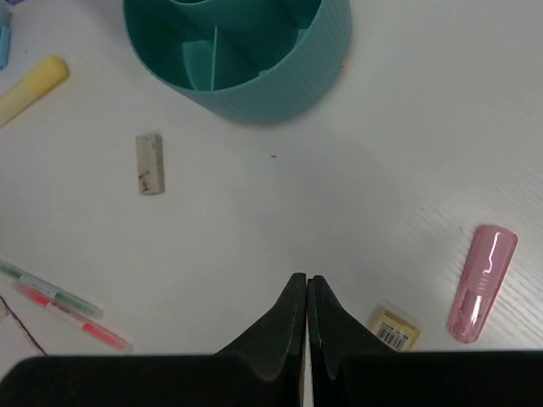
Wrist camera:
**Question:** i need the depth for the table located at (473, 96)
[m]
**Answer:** The camera sees the table located at (473, 96) at a depth of 0.301 m.

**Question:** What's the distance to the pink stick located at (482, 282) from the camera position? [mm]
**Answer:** Relative to the camera, the pink stick located at (482, 282) sits at a depth of 282 mm.

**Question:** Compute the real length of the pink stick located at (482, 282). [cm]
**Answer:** The overall length of the pink stick located at (482, 282) works out to 8.4 cm.

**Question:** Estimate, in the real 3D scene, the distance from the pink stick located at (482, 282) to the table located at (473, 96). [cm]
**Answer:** The vector from the pink stick located at (482, 282) to the table located at (473, 96) has a length of 13.6 cm.

